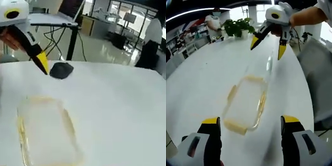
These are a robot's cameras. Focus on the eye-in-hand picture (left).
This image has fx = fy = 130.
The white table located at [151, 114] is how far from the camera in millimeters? I'd estimate 434 mm.
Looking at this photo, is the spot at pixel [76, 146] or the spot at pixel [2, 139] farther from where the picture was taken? The spot at pixel [76, 146], I'd say.
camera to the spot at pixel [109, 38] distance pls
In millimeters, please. Looks like 4750 mm.
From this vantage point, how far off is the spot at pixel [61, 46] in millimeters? Approximately 2767 mm.
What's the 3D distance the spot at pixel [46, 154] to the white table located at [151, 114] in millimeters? About 395 mm apart.
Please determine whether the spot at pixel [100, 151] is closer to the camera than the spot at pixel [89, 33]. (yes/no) yes
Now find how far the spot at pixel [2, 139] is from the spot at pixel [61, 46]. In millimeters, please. It comes to 2735 mm.
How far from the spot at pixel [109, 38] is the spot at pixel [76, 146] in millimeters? It's about 4966 mm.
